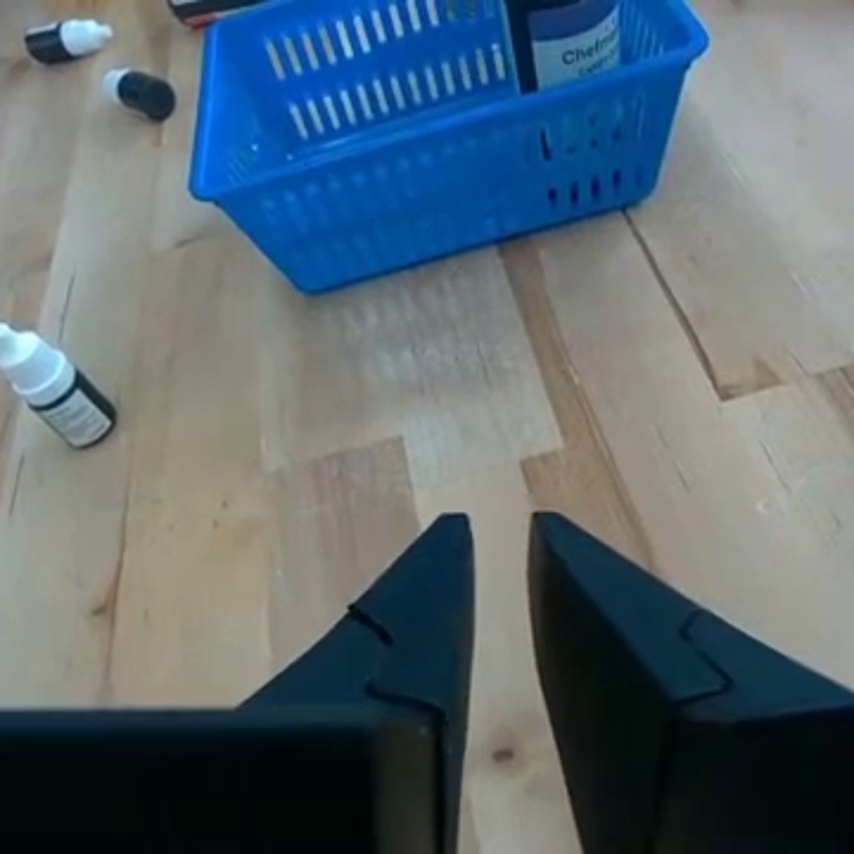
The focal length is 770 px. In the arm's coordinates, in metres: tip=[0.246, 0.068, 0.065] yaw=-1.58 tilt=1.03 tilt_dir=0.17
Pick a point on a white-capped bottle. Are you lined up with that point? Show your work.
White-capped bottle: at (53, 387)
Spot straight below the gripper: (592, 717)
Error right in the picture ≈ -0.147 m
Error up in the picture ≈ 0.099 m
Picture right, in the arm's axes = (cos(yaw), sin(yaw)) = (cos(-1.58), sin(-1.58)) = (-0.009, -1.000)
Picture up, in the arm's axes = (-sin(yaw), cos(yaw)) = (1.000, -0.009)
Move = error right * picture right + error up * picture up = -0.147 * (-0.009, -1.000) + 0.099 * (1.000, -0.009) = (0.100, 0.146) m
New position = tip + move = (0.246, 0.068) + (0.100, 0.146) = (0.346, 0.214) m
Distance to move = sqrt(0.100^2 + 0.146^2) = 0.177 m
Lined up (within 0.02 m)? 0.177 >= 0.02, so no
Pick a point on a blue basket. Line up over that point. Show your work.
Blue basket: at (380, 157)
Spot straight below the gripper: (592, 717)
Error right in the picture ≈ -0.036 m
Error up in the picture ≈ 0.144 m
Picture right, in the arm's axes = (cos(yaw), sin(yaw)) = (cos(-1.58), sin(-1.58)) = (-0.009, -1.000)
Picture up, in the arm's axes = (-sin(yaw), cos(yaw)) = (1.000, -0.009)
Move = error right * picture right + error up * picture up = -0.036 * (-0.009, -1.000) + 0.144 * (1.000, -0.009) = (0.144, 0.035) m
New position = tip + move = (0.246, 0.068) + (0.144, 0.035) = (0.390, 0.103) m
Distance to move = sqrt(0.144^2 + 0.035^2) = 0.148 m
Lined up to begin with (within 0.02 m)? 0.148 >= 0.02, so no
